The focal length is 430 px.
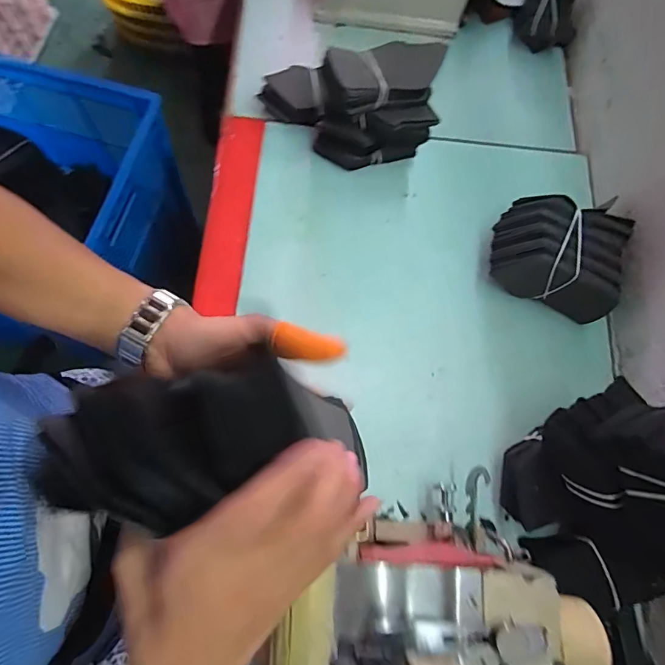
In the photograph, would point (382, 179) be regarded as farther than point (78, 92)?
No

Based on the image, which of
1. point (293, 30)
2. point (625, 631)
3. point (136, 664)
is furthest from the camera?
point (293, 30)

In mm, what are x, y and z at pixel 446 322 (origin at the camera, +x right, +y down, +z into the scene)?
(147, -12, 566)

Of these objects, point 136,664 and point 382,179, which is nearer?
point 136,664

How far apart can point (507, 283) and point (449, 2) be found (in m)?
0.465

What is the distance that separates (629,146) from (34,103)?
129.4 cm

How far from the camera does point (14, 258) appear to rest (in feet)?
0.867

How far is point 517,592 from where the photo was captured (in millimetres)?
376

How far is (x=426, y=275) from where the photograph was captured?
0.585 meters

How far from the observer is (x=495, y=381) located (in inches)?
21.34

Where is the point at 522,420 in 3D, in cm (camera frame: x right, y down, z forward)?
(22.7, 10.6, 52.1)

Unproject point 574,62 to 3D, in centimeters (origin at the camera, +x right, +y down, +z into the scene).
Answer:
(38.0, -42.5, 71.7)

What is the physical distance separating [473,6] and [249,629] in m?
0.879

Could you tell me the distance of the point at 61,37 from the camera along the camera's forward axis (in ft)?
5.318

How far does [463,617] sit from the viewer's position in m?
0.327

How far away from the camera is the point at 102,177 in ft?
4.144

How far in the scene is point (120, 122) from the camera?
42.13 inches

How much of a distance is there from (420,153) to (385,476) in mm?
452

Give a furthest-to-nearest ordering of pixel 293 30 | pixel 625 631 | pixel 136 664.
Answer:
pixel 293 30 → pixel 625 631 → pixel 136 664

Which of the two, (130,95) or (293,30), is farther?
(130,95)

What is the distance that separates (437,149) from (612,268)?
0.287 meters

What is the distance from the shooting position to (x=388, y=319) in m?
0.565

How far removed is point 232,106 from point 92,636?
0.660m
